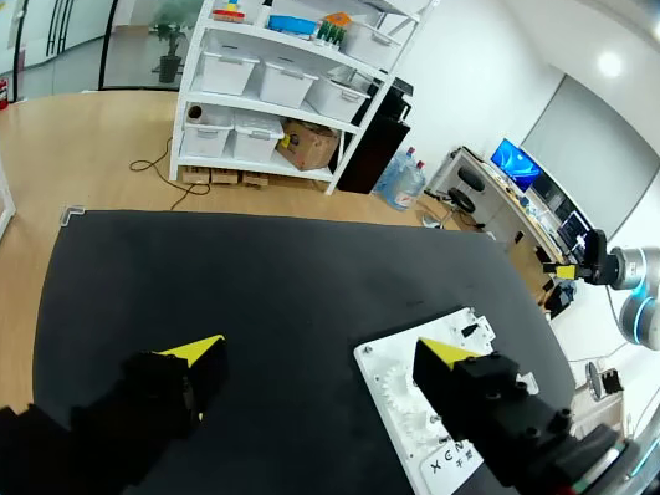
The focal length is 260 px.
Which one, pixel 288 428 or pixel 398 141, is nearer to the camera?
pixel 288 428

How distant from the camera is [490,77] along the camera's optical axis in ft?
6.073

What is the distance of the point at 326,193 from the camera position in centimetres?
189.8

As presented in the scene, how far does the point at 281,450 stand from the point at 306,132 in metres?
1.627

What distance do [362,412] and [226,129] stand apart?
142.5 centimetres

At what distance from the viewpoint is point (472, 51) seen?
5.311 feet

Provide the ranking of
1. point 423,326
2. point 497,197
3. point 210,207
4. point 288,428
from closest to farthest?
point 288,428 < point 423,326 < point 210,207 < point 497,197

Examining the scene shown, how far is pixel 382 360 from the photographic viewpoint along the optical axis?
301 millimetres

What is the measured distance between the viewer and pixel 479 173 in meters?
2.468

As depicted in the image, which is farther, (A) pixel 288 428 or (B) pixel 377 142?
(B) pixel 377 142

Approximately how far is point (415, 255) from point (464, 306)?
149 millimetres

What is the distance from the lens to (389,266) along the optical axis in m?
0.448

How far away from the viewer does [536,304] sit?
0.698 m

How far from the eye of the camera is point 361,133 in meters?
1.609

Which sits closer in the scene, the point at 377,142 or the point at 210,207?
the point at 210,207

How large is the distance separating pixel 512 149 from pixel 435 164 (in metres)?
1.100

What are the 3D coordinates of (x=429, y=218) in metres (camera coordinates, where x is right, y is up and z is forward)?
(0.933, 0.271, 2.324)

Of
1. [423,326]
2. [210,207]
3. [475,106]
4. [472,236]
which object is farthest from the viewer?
[475,106]

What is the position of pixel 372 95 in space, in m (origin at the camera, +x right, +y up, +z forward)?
(0.300, 1.046, 1.572)

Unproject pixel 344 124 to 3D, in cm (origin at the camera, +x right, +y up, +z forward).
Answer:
(9.9, 77.0, 152.3)

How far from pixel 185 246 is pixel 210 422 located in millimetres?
204

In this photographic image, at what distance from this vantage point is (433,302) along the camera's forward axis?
43.7cm

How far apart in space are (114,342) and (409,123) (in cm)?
247.5
